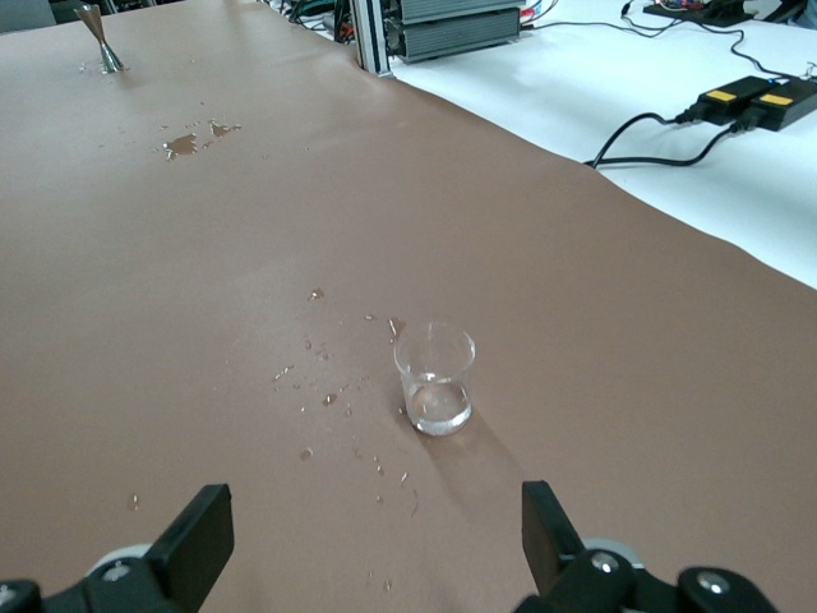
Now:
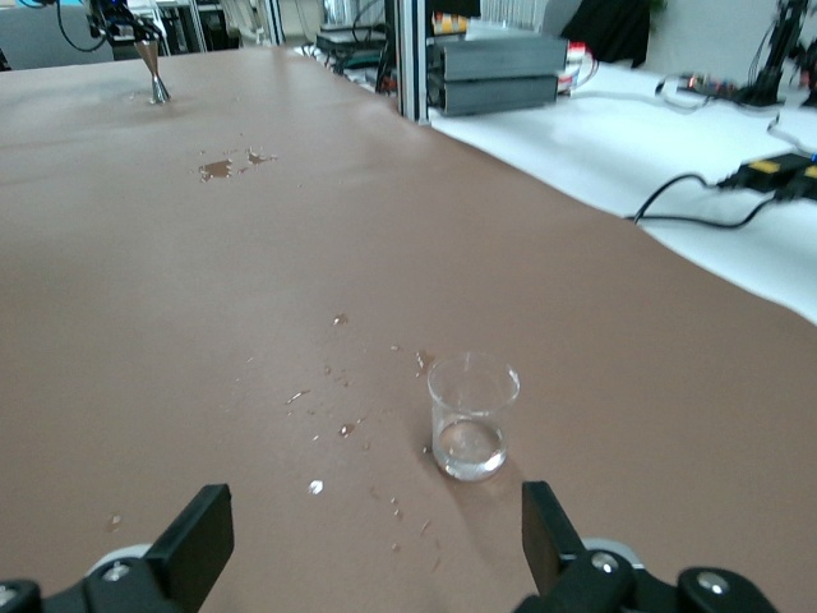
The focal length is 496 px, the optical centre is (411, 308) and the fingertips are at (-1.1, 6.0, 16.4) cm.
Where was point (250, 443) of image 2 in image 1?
[244, 420]
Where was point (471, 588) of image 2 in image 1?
[445, 525]
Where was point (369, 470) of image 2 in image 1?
[352, 434]
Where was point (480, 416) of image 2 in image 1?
[444, 382]
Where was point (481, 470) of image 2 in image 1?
[451, 425]
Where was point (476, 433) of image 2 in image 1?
[445, 392]
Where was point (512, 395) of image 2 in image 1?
[469, 361]
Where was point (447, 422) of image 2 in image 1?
[418, 385]
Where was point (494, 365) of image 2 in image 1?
[453, 333]
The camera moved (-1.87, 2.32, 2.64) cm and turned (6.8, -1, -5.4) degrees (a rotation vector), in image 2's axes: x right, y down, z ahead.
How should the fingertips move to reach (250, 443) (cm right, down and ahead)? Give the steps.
In image 1: (244, 420)
Lens distortion: small
With the camera's turn undone = (244, 420) rotated by (-6.8, 1, 5.4) degrees = (235, 466)
Parallax in y = 466 - 443 = 23 px
Pixels from centre = 466 - 308 = 158 px
Depth = (focal length * move down - pixels from centre * move ahead) / parallax = (496 * 2.32 - 158 * 2.64) / 23 = (1150.72 - 417.12) / 23 = 733.6 / 23 = 31.9 cm
Right of the camera = (x - centre x) * depth / focal length = (250 - 411) * 31.9 / 496 = -10.4 cm
Down from the camera = (y - centre y) * depth / focal length = (443 - 308) * 31.9 / 496 = 8.7 cm
From the fingertips = (right, down, depth) - fingertips = (-10.4, 8.7, 31.9) - (-1.1, 6.0, 16.4) = (-9.3, 2.7, 15.5) cm
Would the fingertips close on that exact spot? no
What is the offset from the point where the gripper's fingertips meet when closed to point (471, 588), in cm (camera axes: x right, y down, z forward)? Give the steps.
In image 1: (445, 525)
Lens distortion: small
With the camera's turn undone = (445, 525) rotated by (-6.8, 1, 5.4) degrees = (431, 602)
Parallax in x = 431 - 471 = -40 px
Pixels from centre = 431 - 411 = 20 px
Depth = (focal length * move right - pixels from centre * move ahead) / parallax = (496 * (-1.87) - 20 * 2.64) / (-40) = (-927.52 - 52.8) / (-40) = -980.32 / (-40) = 24.5 cm
Right of the camera: about 3.0 cm
Down from the camera: about 14.0 cm
From the fingertips = (right, down, depth) - fingertips = (3.0, 14.0, 24.5) - (-1.1, 6.0, 16.4) = (4.1, 8.0, 8.1) cm
Would the fingertips close on that exact spot? no
